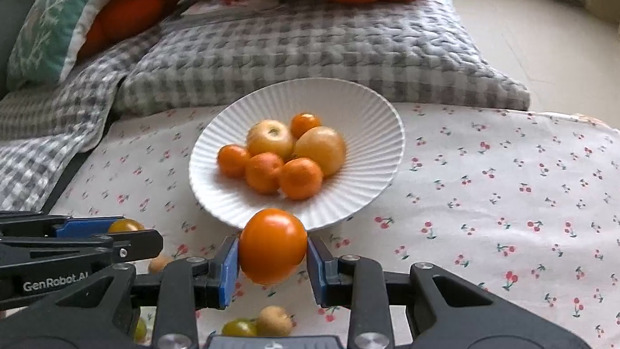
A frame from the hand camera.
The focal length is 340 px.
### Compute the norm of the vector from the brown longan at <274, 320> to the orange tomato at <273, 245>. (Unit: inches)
That's roughly 4.9 in.

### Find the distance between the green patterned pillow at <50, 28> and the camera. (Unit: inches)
About 19.3 in from the camera.

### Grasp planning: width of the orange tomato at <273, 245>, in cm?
Around 2.8 cm, I'd say.

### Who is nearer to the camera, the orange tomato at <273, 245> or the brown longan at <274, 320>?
Looks like the orange tomato.

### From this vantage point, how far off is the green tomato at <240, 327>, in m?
Estimated at 0.227 m.

